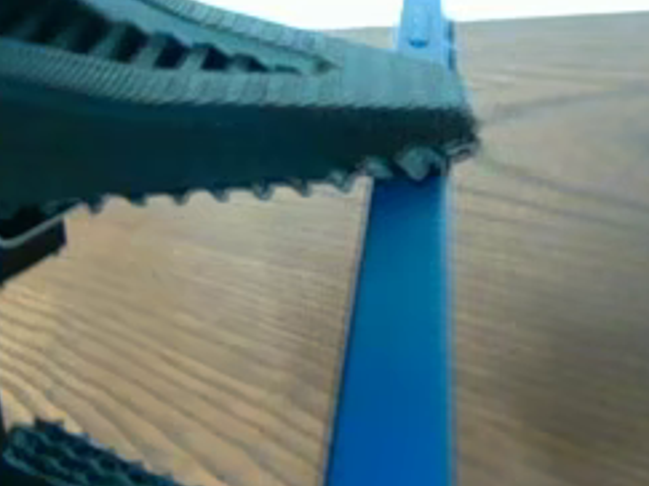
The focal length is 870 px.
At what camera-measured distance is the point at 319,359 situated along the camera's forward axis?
16.35 inches

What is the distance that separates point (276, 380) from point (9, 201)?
35.2 cm

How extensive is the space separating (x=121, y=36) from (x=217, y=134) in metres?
0.02

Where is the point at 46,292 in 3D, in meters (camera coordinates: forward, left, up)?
(0.564, 0.186, -0.033)

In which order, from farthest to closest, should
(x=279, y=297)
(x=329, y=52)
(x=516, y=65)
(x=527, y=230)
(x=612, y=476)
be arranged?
(x=516, y=65)
(x=279, y=297)
(x=527, y=230)
(x=612, y=476)
(x=329, y=52)

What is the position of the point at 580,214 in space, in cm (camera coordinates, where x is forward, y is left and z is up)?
(40.7, -11.5, 1.2)

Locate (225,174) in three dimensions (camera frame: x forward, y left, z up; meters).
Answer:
(0.078, 0.009, 0.006)

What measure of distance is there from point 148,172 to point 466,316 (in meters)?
0.33

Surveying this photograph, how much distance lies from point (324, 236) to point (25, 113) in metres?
0.41

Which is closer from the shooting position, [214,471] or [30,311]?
[214,471]

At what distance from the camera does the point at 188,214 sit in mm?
555

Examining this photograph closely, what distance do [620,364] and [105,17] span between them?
29.4cm

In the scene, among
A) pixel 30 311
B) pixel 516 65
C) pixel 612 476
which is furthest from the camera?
pixel 30 311

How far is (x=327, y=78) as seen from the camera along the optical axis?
0.280 ft

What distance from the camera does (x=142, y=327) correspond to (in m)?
0.49

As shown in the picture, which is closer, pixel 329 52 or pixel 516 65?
pixel 329 52

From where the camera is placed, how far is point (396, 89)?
0.09 meters

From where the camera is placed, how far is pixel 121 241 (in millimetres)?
569

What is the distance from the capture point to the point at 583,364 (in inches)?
13.76

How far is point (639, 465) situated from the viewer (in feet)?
1.02

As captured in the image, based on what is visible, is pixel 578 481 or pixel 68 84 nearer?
pixel 68 84

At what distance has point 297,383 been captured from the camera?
410 mm

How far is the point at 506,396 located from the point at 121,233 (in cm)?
31.1
